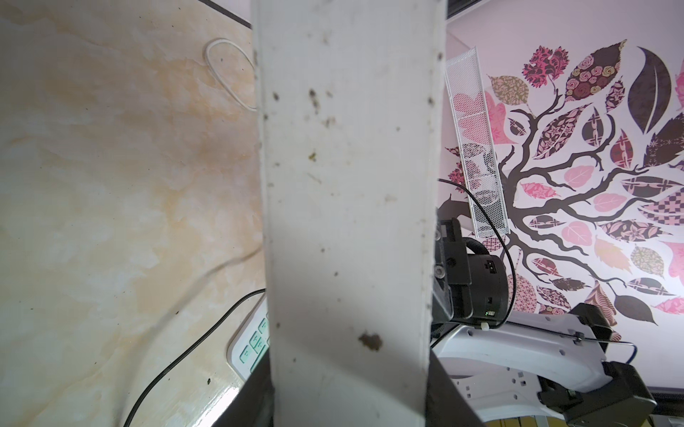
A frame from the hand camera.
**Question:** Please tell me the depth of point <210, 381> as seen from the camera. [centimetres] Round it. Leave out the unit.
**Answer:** 23

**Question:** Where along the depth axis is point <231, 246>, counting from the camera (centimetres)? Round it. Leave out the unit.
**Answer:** 28

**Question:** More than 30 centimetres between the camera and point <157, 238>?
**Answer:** no

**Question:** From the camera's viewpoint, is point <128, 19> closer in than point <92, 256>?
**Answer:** no

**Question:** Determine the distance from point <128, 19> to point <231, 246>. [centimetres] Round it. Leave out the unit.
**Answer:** 24

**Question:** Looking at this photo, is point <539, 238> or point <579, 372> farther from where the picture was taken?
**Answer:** point <539, 238>

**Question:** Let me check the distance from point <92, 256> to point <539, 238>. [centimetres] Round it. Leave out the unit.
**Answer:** 86

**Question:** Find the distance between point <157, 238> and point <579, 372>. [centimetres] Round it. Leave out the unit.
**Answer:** 44

